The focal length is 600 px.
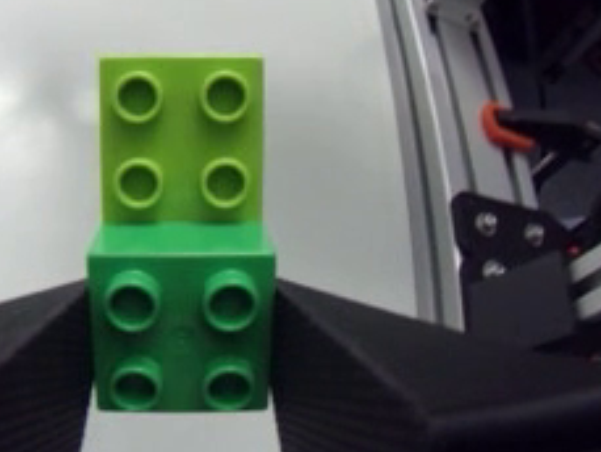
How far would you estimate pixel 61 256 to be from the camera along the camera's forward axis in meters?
0.261

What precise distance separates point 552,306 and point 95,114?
250mm

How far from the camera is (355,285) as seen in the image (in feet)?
1.069

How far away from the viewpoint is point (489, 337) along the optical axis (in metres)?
0.274

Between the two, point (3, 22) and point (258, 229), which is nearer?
point (258, 229)

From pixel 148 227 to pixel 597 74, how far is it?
2.453m

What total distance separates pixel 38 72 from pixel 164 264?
0.253 meters

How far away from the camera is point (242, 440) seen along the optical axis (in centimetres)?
26.3

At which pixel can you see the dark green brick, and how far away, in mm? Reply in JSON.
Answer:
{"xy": [182, 316], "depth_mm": 95}

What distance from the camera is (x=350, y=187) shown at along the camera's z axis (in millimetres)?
354

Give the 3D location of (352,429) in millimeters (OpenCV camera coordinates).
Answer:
(6, 21, 59)

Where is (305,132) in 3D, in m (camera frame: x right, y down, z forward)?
(0.004, -0.056, 0.359)

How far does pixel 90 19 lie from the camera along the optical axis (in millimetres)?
327

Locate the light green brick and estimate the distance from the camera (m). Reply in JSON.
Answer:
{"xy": [182, 137], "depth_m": 0.104}

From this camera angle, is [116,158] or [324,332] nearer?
[324,332]

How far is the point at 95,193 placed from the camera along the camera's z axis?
0.282 metres

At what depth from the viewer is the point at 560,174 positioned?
1707 mm

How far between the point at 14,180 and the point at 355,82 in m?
0.234

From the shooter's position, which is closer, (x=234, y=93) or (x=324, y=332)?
(x=324, y=332)
